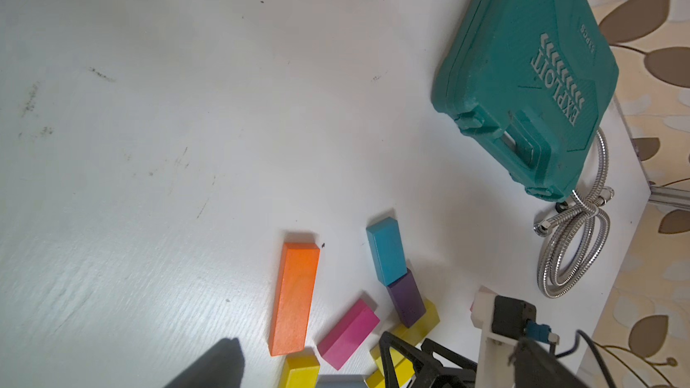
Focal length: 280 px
Compute the distance from the fingertips to the small light blue block at (x=383, y=233). Round it. Around 18 cm, I'd say.
Left or right of the gripper: the purple block at (x=408, y=301)? Right!
The pink block at (x=358, y=324) — left of the gripper or not? yes
Determine the left-right offset of the orange block at (x=300, y=254) from the fingertips. Round it. Approximately 6 cm left.
